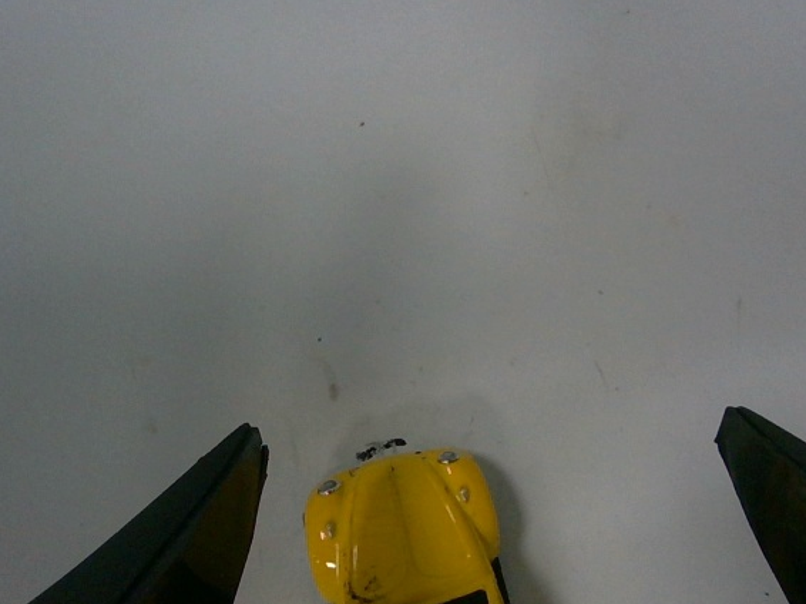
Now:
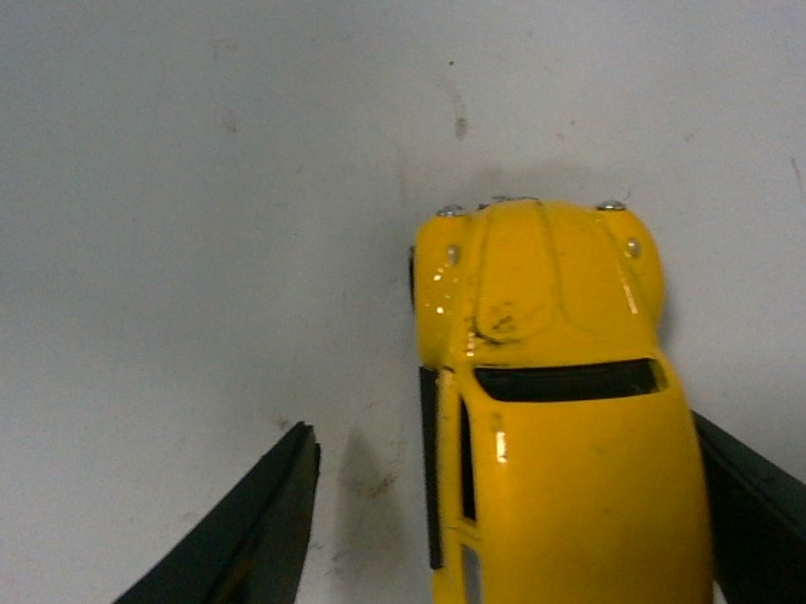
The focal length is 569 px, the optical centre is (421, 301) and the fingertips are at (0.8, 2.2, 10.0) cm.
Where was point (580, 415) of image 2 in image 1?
out of view
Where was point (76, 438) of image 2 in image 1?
out of view
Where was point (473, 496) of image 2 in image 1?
out of view
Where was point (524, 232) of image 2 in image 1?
[380, 503]
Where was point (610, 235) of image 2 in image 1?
[445, 488]
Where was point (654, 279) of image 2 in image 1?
[485, 513]
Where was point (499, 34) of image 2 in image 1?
[354, 308]
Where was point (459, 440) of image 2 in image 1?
out of view
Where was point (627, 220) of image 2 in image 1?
[460, 468]
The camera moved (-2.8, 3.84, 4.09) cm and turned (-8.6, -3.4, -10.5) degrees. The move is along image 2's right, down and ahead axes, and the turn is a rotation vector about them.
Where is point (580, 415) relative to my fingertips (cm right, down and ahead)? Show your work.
Same point in image 1: out of view, so can't triangulate
Depth ≈ 8.3 cm
Right of the camera = (x - centre x) · depth / focal length = (580 - 421) · 8.3 / 569 = 2.3 cm
Down from the camera = (y - centre y) · depth / focal length = (415 - 301) · 8.3 / 569 = 1.7 cm
Offset = (right, down, depth) - fingertips = (2.3, 1.7, 8.3) - (0.8, 2.2, 10.0) = (1.5, -0.5, -1.7) cm
Between the fingers? maybe
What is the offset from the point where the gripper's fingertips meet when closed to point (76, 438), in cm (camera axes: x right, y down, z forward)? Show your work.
Same point in image 1: out of view, so can't triangulate
Depth ≈ 11.5 cm
Right of the camera = (x - centre x) · depth / focal length = (76 - 421) · 11.5 / 569 = -7.0 cm
Down from the camera = (y - centre y) · depth / focal length = (438 - 301) · 11.5 / 569 = 2.8 cm
Offset = (right, down, depth) - fingertips = (-7.0, 2.8, 11.5) - (0.8, 2.2, 10.0) = (-7.8, 0.6, 1.5) cm
Between the fingers? no
